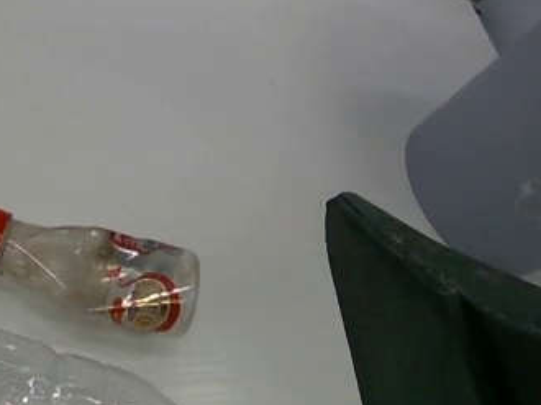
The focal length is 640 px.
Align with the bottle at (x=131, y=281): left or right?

Left.

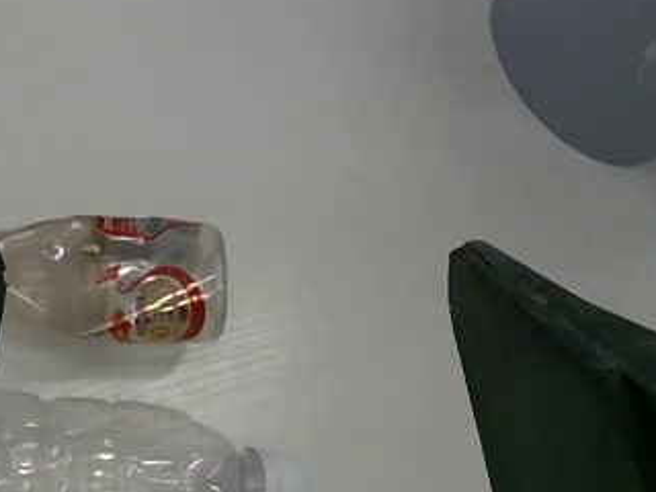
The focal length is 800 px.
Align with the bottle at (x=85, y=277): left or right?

Left.

